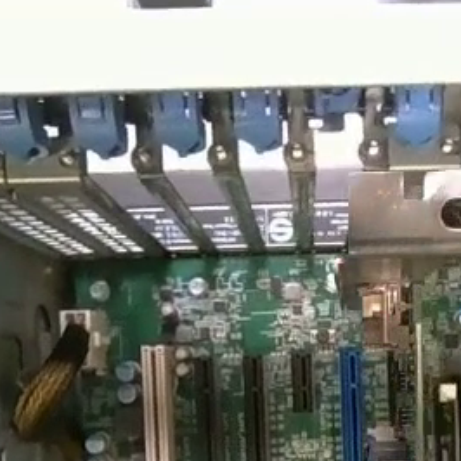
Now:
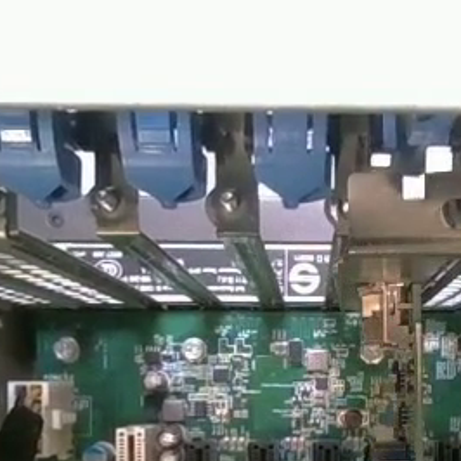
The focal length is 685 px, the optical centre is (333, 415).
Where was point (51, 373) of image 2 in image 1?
[88, 308]
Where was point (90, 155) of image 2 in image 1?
[133, 126]
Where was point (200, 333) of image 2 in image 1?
[202, 274]
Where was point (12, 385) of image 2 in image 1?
[63, 313]
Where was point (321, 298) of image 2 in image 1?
[294, 244]
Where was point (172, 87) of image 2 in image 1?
[189, 79]
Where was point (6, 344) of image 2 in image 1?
[54, 286]
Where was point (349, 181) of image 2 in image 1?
[297, 136]
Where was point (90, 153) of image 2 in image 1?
[133, 125]
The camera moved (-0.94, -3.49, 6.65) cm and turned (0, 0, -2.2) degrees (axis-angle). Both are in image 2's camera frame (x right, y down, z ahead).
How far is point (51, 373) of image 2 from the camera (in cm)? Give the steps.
In image 1: (88, 308)
Lens distortion: small
Corrected for the turn = (88, 308) rotated by (0, 0, 2.2) degrees = (92, 299)
Parallax in y = 299 − 373 = -74 px
Pixels from centre = 299 − 415 = -116 px
Depth = (focal length × move down − pixels from centre × move ahead) / parallax = (685 × (-3.49) − (-116) × 6.65) / (-74) = (-2390.65 − (-771.4)) / (-74) = -1619.25 / (-74) = 21.9 cm
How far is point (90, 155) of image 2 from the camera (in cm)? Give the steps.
In image 1: (133, 126)
Lens distortion: small
Corrected for the turn = (133, 126) rotated by (0, 0, 2.2) degrees = (144, 119)
Parallax in x = 144 − 90 = 54 px
Pixels from centre = 144 − 333 = -189 px
Depth = (focal length × move right − pixels from centre × move ahead) / parallax = (685 × (-0.94) − (-189) × 6.65) / 54 = (-643.9 − (-1256.85)) / 54 = 612.95 / 54 = 11.4 cm
